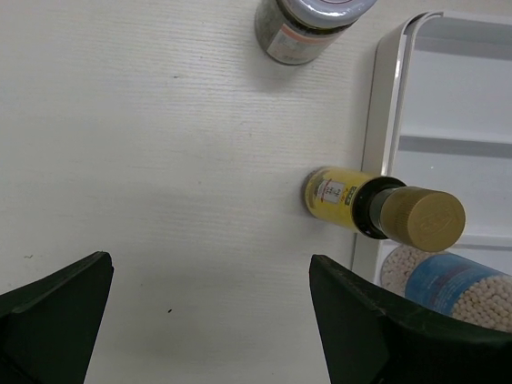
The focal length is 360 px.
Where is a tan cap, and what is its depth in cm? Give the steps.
Position in the image: (423, 218)
Endpoints: (417, 247), (428, 189)
Apparent size = √((428 − 417)² + (247 − 189)²) = 59 px
Actual size ≈ 2.6 cm
Depth = focal length × actual size ÷ apparent size = 360 × 2.6 ÷ 59 = 15.9 cm
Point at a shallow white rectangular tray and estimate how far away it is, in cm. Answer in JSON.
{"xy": [443, 120], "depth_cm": 29.4}
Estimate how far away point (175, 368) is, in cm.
33.0
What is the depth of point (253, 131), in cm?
29.5
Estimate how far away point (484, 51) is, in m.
0.284
